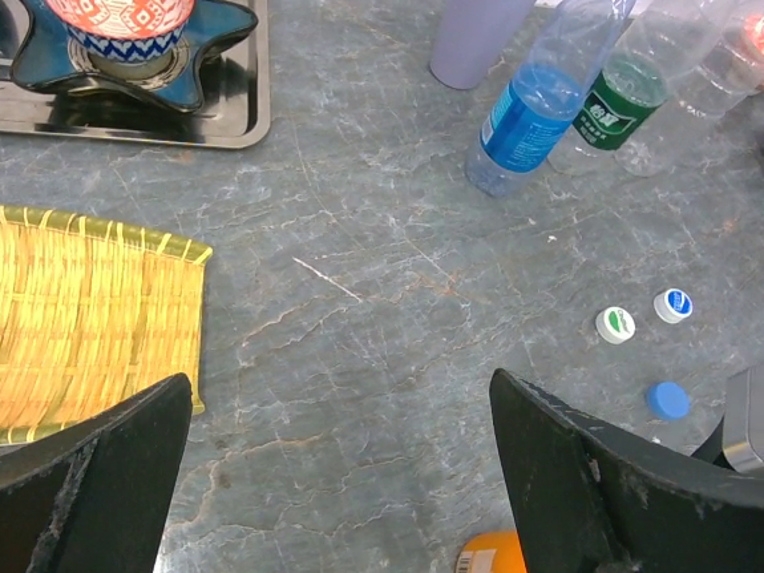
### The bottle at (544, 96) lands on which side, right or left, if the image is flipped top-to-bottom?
right

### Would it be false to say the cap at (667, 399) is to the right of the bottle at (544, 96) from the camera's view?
no

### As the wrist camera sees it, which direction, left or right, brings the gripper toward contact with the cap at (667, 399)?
right

